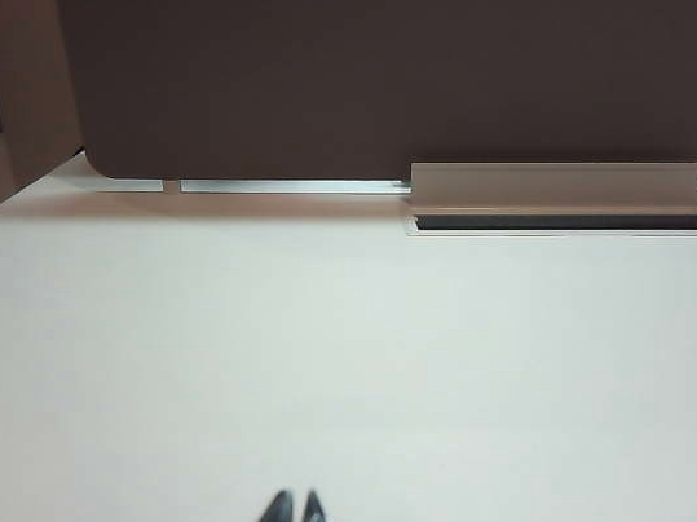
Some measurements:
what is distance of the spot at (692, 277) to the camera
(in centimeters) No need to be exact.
It's about 57 centimeters away.
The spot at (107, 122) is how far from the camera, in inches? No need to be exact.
The depth is 30 inches.
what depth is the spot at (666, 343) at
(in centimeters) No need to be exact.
It's roughly 46 centimeters from the lens.
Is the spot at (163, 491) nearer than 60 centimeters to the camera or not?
yes
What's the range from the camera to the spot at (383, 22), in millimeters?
Looks like 704 millimeters.
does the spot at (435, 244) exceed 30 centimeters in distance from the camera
yes
